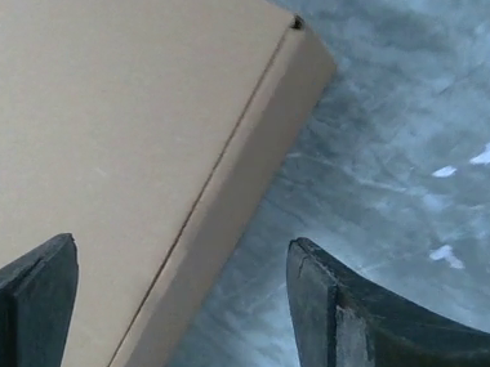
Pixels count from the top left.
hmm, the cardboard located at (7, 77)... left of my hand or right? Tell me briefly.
Easy: left.
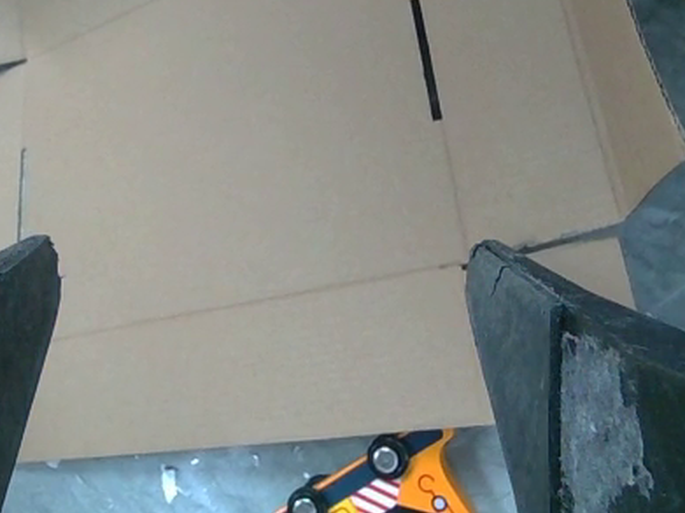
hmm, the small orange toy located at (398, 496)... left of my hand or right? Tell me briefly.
Easy: right.
